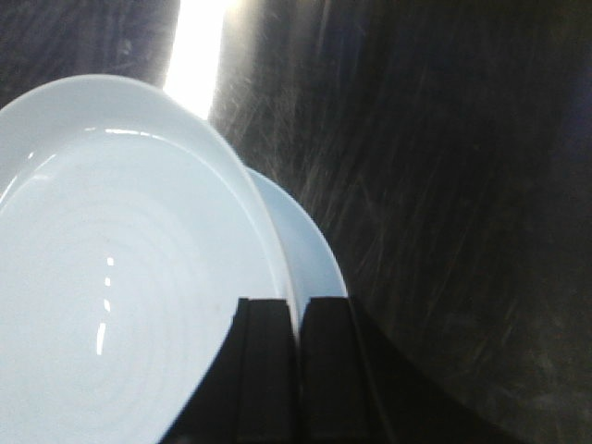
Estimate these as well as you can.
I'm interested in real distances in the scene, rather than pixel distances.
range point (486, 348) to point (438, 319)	0.9 inches
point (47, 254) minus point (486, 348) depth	-1.6 inches
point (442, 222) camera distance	9.0 inches
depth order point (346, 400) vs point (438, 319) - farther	Point (438, 319)
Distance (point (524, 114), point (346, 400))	8.3 inches
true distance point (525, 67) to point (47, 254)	9.6 inches
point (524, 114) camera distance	9.5 inches
